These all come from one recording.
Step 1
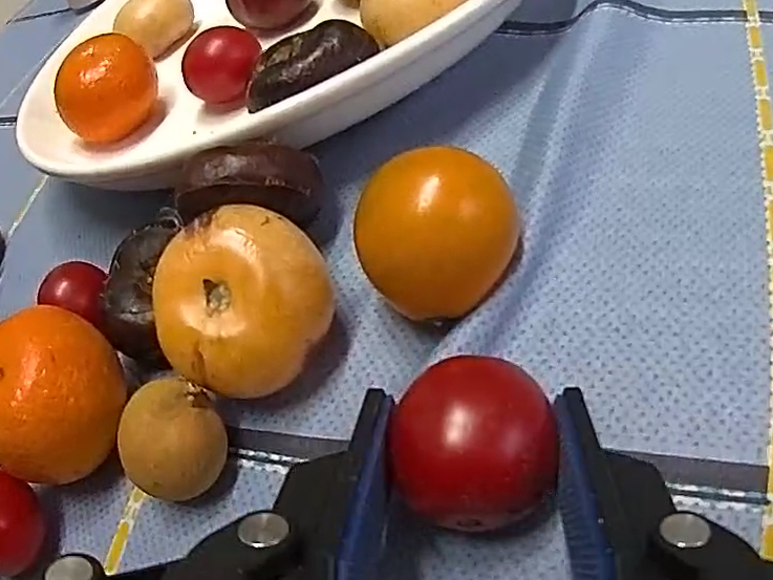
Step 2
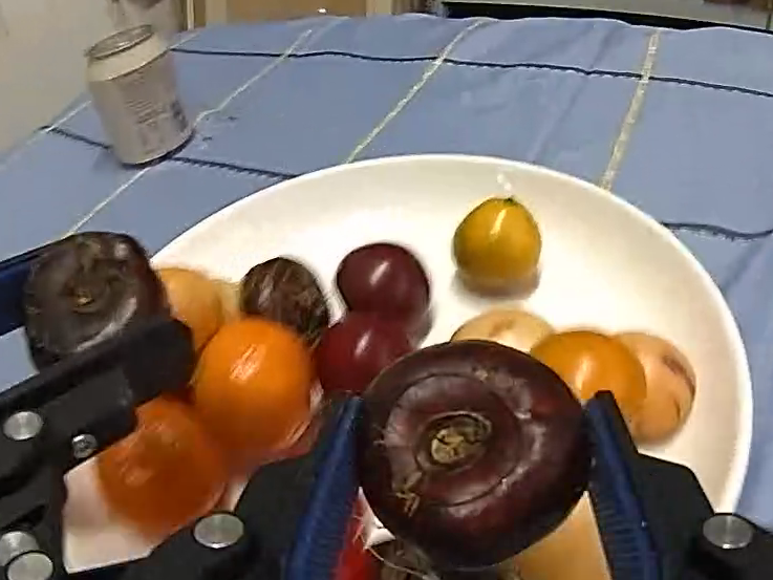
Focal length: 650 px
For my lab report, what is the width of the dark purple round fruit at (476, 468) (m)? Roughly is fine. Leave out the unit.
0.04
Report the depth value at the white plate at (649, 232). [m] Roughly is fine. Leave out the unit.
0.26
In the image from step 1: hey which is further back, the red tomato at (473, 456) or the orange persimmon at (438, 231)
orange persimmon
